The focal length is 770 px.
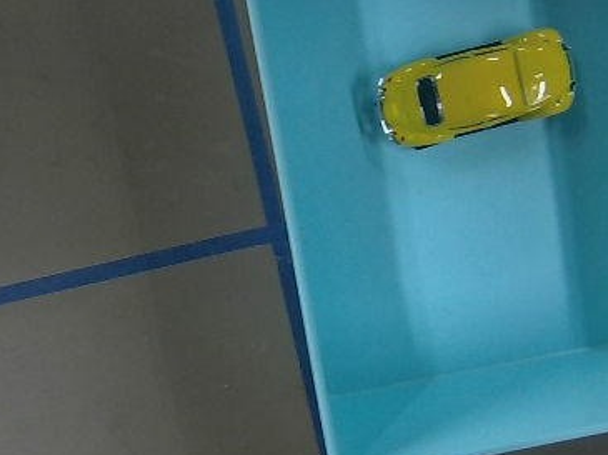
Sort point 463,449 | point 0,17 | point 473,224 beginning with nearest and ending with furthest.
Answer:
point 463,449 → point 0,17 → point 473,224

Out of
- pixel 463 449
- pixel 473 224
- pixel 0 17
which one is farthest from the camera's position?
pixel 473 224

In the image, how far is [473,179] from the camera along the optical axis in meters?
0.464

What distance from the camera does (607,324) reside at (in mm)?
484

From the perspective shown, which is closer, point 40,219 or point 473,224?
point 40,219

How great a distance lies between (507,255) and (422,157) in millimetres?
79

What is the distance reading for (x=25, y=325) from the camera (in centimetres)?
44.3

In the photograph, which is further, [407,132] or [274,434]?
[274,434]

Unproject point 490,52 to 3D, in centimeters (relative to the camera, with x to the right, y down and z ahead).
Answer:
(10.1, -9.5, 43.3)

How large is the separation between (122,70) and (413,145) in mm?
169

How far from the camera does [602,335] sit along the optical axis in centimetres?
48.4

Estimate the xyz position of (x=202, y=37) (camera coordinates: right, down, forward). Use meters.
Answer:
(-0.057, -0.107, 0.439)

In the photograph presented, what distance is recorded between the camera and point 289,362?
46.3cm

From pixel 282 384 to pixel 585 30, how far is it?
0.272 meters

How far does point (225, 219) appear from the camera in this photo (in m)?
0.450

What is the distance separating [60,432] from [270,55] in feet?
0.832

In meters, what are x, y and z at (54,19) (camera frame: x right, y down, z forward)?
(-0.139, -0.116, 0.429)

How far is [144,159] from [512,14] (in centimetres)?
22.7

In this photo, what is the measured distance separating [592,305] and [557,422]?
0.117 meters

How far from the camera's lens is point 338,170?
45.3cm

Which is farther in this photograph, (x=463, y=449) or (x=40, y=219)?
(x=40, y=219)

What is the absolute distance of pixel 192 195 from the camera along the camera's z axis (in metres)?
0.447

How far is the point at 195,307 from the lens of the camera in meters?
0.453
